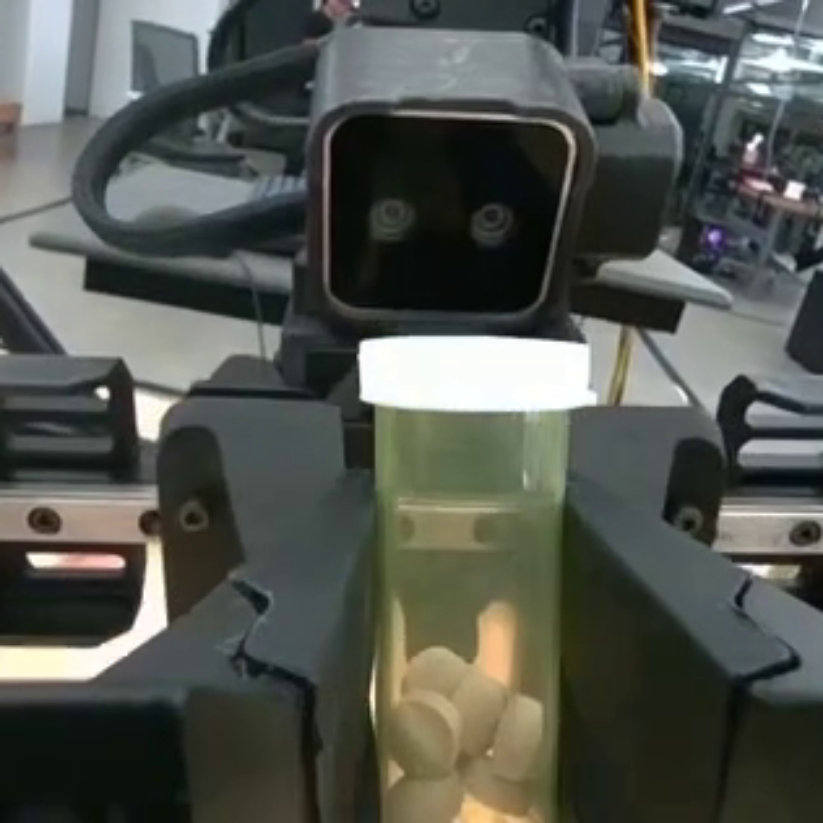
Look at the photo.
the white cap depth from viewpoint (mm)	86
the white cap maximum length (mm)	24
